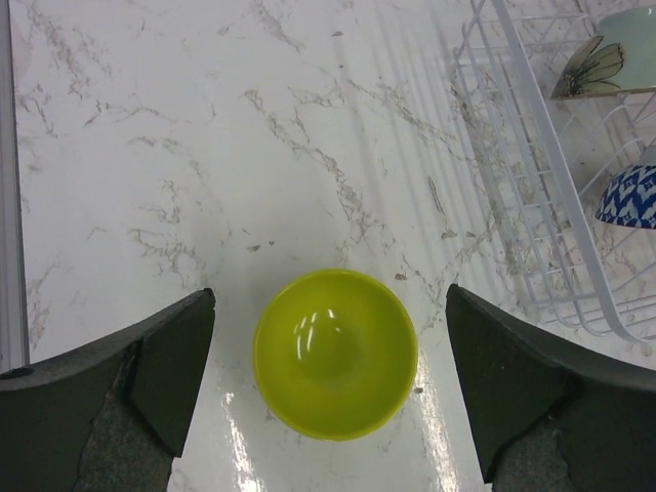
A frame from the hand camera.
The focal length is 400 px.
### depth check: the surface at column 591, row 155 vs the metal rail at column 8, row 205, which is farther
Answer in a sentence.
As for the surface at column 591, row 155 and the metal rail at column 8, row 205, the farther away is the surface at column 591, row 155.

### Depth reading at the surface at column 305, row 117? Answer in a sentence.
The scene depth at the surface at column 305, row 117 is 14.6 inches.

### Let me know the depth of the surface at column 193, row 95. Answer in a sentence.
The camera is separated from the surface at column 193, row 95 by 14.0 inches.

### Which object lies further away from the lens, the surface at column 210, row 320 or the surface at column 90, row 97? Answer in a sentence.
Between the surface at column 210, row 320 and the surface at column 90, row 97, the greater distance from the camera belongs to the surface at column 90, row 97.

### Give me the range from the camera to the surface at column 115, row 428. Answer in a sentence.
From the viewpoint of this photo, the surface at column 115, row 428 is 3.2 inches away.

### Determine the distance from the surface at column 305, row 117 to the metal rail at column 8, row 205. Answer in a sentence.
The distance of the surface at column 305, row 117 from the metal rail at column 8, row 205 is about 9.9 inches.

